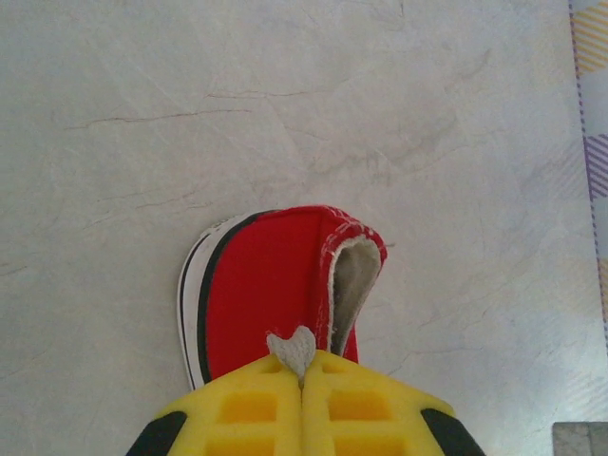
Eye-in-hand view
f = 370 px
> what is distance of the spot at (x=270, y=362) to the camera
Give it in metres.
That's 0.083 metres.
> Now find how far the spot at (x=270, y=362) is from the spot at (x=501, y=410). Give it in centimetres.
Close to 29.4 centimetres.
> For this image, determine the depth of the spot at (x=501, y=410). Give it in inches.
About 11.6 inches from the camera.
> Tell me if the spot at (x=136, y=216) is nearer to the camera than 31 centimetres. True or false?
True.
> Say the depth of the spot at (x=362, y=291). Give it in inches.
Maybe 4.3 inches.
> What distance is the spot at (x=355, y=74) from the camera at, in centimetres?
About 21.2 centimetres.
